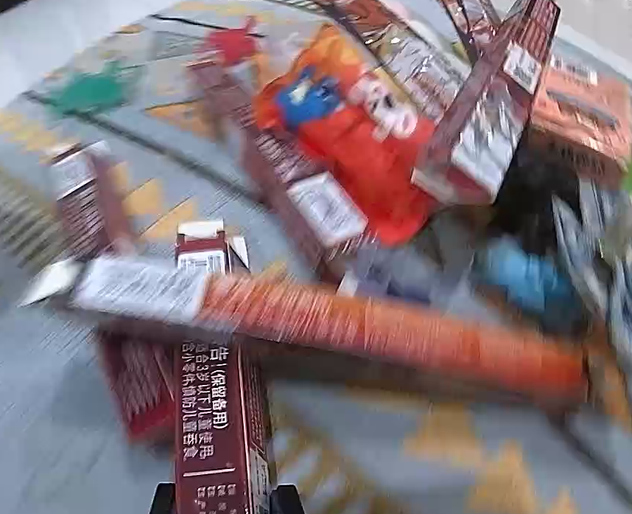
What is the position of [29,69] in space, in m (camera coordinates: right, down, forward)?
(-0.251, -0.201, 0.345)

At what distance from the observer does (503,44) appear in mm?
137

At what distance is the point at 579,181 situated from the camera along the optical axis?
5.22 inches

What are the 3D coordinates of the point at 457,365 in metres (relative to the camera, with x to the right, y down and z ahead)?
(0.040, 0.027, 0.118)

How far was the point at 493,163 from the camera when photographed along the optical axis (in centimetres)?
11.5

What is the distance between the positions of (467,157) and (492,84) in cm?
3.5

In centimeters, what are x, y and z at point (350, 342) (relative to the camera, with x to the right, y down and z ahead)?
(0.9, 2.2, 11.8)

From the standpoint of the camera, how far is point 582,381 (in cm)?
12.3

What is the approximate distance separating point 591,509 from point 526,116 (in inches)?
4.86

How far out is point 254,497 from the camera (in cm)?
9.4

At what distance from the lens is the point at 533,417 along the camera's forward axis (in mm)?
131

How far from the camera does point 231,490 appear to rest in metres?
0.093

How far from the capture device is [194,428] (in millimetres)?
106

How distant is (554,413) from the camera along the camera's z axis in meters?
0.130
